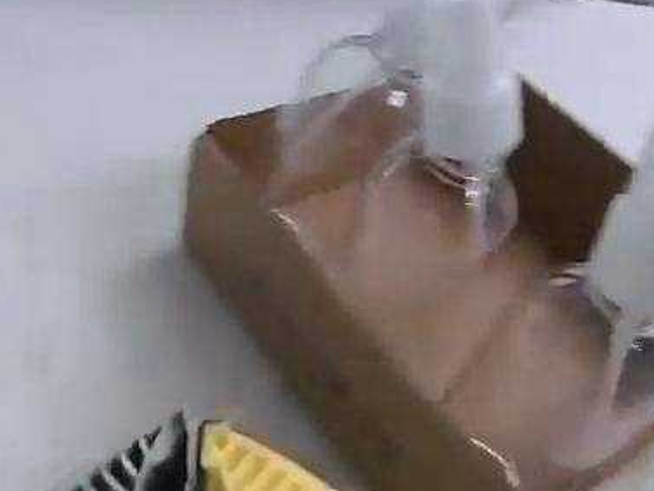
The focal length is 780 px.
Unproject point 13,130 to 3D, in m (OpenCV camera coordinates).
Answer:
(-0.140, -0.051, 0.340)

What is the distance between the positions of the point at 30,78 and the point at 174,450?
29.6 cm

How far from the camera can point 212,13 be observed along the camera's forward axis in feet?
1.44

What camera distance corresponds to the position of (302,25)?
18.06 inches

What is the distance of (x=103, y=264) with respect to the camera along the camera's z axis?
307 millimetres

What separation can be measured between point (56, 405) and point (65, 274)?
5.8 cm

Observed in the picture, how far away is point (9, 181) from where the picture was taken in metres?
0.32

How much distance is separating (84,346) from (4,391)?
0.107ft

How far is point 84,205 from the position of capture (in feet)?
1.06

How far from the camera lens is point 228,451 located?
0.389 ft

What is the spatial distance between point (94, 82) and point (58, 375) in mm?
164

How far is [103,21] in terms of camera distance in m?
0.41

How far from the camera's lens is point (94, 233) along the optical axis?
0.32 metres

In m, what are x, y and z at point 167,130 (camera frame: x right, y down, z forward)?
(-0.076, -0.055, 0.368)

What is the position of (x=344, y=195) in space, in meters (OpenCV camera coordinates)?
(0.008, -0.023, 0.368)

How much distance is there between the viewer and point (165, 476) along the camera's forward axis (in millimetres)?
111
